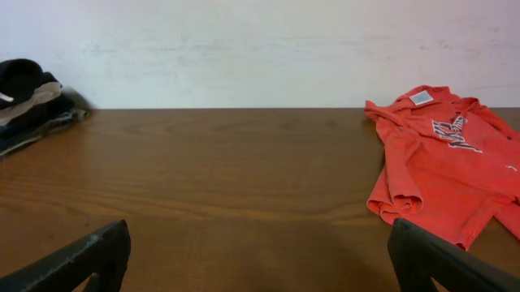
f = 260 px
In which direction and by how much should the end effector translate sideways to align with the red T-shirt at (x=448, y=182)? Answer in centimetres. 25.8 centimetres right
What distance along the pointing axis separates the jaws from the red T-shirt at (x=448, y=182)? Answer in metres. 0.231 metres
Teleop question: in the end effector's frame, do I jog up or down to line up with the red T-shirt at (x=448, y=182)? down
